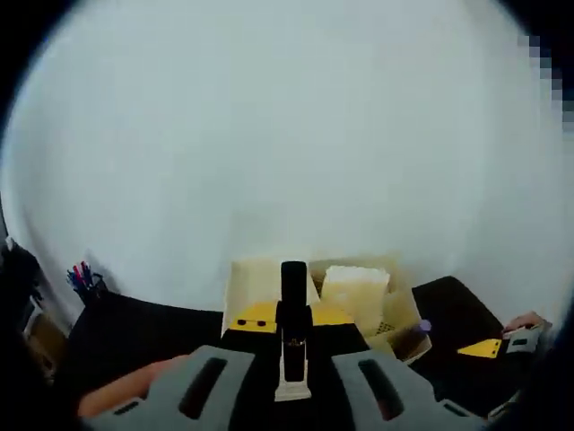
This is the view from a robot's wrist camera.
[request] If I drew a straight line from pixel (378, 119) to pixel (143, 261), how long would it be?
A. 250 millimeters
B. 500 millimeters
C. 1000 millimeters
[reply] B
[request] From where this photo was taken, how far away is pixel (378, 119)?
A. 250 millimeters
B. 89 millimeters
C. 177 millimeters
D. 126 millimeters
[reply] A
[request] Pick the farther one: pixel (143, 261) or pixel (265, 53).
A. pixel (143, 261)
B. pixel (265, 53)
[reply] A
[request] Find the depth of pixel (381, 338).
A. 163 millimeters
B. 258 millimeters
[reply] B
[request] Guess how far pixel (269, 140) is from the lens.
A. 787 millimeters
B. 439 millimeters
C. 244 millimeters
D. 1412 millimeters
[reply] C
[request] How much distance lies between pixel (265, 53) and pixel (269, 140), point to point?
A. 344 millimeters
B. 84 millimeters
C. 215 millimeters
D. 134 millimeters
[reply] D
[request] In the actual world, pixel (238, 303) is how far from pixel (147, 107)?
A. 323 millimeters
B. 212 millimeters
[reply] A
